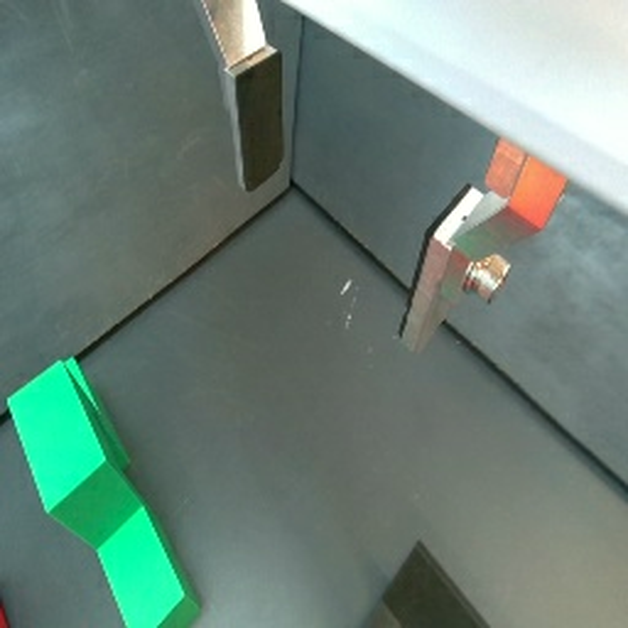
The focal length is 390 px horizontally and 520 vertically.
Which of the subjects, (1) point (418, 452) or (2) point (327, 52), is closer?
(1) point (418, 452)

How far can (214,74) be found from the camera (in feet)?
1.258

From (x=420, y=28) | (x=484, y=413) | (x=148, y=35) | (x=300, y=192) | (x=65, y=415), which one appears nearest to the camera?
(x=420, y=28)

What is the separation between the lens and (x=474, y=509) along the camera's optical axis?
0.923 feet

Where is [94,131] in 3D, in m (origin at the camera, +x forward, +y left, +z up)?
(0.330, 0.184, 0.121)

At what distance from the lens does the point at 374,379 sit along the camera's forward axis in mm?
331

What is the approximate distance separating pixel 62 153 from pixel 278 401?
238 mm

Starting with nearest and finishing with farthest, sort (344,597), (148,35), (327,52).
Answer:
(344,597), (148,35), (327,52)

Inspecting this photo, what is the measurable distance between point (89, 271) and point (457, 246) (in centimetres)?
32.2

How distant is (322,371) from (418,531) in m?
0.120

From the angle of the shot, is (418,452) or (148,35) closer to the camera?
(418,452)

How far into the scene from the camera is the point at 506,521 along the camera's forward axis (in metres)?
0.277

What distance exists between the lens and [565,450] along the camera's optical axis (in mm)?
303

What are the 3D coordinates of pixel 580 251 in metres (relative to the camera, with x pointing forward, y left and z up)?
(0.268, -0.193, 0.035)

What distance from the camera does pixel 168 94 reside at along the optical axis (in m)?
0.360

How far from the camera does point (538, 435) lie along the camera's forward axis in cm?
30.9

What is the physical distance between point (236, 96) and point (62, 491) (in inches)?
6.36

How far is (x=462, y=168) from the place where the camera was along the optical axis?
310mm

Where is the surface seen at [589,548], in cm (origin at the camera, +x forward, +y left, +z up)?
(27.0, -20.1, -12.3)

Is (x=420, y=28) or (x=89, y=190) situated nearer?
(x=420, y=28)

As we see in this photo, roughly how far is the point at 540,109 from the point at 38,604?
33.1 cm

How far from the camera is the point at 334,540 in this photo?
270 mm

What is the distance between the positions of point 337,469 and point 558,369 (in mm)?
183
